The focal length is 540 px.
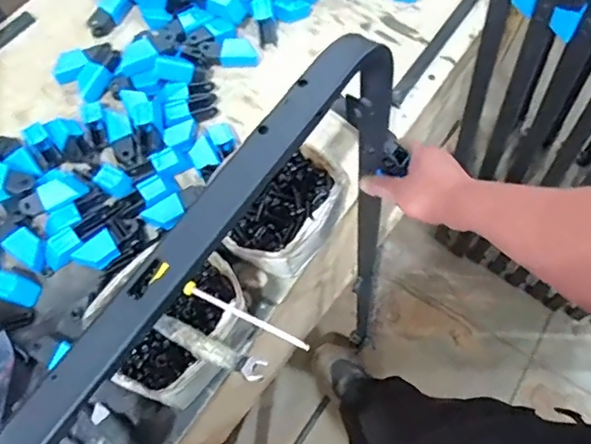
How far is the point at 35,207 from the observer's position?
67.7 cm

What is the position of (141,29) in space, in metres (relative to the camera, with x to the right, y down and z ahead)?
(-0.241, -0.301, 0.839)

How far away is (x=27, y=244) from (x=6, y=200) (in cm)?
6.3

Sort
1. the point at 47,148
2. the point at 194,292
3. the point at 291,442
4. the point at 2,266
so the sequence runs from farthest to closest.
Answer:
the point at 291,442 > the point at 47,148 > the point at 2,266 > the point at 194,292

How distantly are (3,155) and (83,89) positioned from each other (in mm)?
142

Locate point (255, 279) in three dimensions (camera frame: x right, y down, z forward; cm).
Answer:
(-5.0, 7.2, 67.1)

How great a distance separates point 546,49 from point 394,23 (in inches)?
8.88

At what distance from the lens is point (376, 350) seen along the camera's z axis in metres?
1.359

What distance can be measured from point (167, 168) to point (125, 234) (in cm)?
10.1

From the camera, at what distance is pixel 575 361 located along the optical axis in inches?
50.88

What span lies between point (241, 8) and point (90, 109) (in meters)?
0.268

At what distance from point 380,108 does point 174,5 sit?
0.458 meters

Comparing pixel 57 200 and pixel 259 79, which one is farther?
pixel 259 79

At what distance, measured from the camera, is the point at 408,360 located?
1.358 m

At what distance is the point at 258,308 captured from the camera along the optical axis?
2.167 ft

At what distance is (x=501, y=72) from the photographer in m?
0.854

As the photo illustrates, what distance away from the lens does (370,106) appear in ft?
1.743

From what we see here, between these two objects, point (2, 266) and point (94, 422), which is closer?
point (94, 422)

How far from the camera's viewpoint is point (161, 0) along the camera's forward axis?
2.644ft

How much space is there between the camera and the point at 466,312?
1.366 meters

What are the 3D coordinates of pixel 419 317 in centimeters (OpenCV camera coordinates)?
(31.8, 24.6, 138.1)

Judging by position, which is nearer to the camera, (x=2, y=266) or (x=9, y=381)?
(x=9, y=381)

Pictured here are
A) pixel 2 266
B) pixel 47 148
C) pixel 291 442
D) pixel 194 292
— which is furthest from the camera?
pixel 291 442
